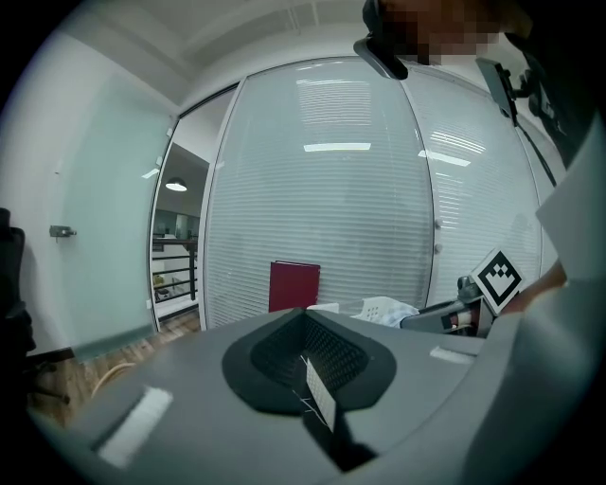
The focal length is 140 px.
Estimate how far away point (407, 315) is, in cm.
18.2
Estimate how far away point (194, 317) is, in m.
1.53
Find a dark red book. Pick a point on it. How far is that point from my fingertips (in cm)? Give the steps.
Where the fingertips would meet: pixel (312, 306), depth ≈ 11.0 cm
Dark red book: pixel (294, 281), depth ≈ 49.4 cm
Ahead = object depth - fingertip depth = 49.4 - 11.0 = 38.4 cm
Right of the fingertips ≈ -3.8 cm
Down from the fingertips ≈ 9.4 cm
Distance = sqrt(ahead^2 + right^2 + down^2) = sqrt(38.4^2 + (-3.8)^2 + 9.4^2) = 39.7 cm
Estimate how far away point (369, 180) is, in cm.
54.7
